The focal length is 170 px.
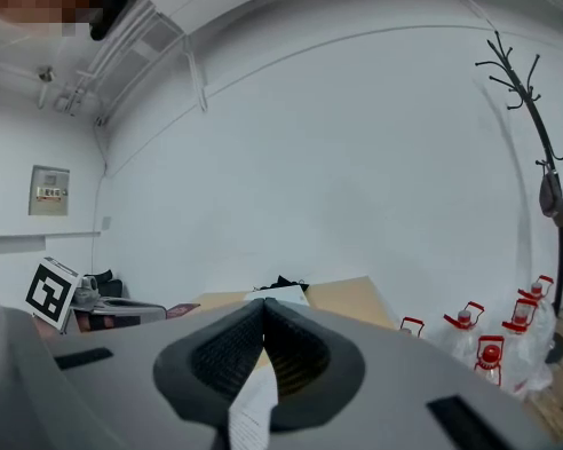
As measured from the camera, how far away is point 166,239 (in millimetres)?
1125

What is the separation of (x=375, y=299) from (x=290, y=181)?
63.8 centimetres

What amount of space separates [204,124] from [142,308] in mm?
1184

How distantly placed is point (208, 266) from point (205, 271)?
0.171 feet

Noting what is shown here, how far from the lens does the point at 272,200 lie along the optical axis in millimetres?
887

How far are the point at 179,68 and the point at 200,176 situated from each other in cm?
117.6

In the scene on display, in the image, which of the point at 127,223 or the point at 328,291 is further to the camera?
the point at 127,223

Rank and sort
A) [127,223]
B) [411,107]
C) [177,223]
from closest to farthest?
[411,107] → [177,223] → [127,223]

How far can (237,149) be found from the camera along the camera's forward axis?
93.0 centimetres

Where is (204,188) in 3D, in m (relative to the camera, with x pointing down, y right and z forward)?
(-0.228, -0.485, 1.005)

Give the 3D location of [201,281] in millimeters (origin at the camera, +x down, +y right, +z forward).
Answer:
(377, -517, 1047)

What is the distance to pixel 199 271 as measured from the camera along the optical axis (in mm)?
1046

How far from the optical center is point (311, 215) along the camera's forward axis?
2.742ft

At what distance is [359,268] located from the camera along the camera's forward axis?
2.561ft

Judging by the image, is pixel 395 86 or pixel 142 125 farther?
pixel 142 125

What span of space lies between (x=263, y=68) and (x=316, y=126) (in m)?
0.582

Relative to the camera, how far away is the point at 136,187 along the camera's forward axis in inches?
48.09

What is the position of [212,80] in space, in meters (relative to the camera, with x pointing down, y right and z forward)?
(-1.076, -0.501, 0.979)

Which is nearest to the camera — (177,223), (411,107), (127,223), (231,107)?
(411,107)

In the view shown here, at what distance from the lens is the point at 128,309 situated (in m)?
0.172

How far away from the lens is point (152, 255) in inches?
46.73

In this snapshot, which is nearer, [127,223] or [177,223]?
[177,223]

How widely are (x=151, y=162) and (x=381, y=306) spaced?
5.680ft
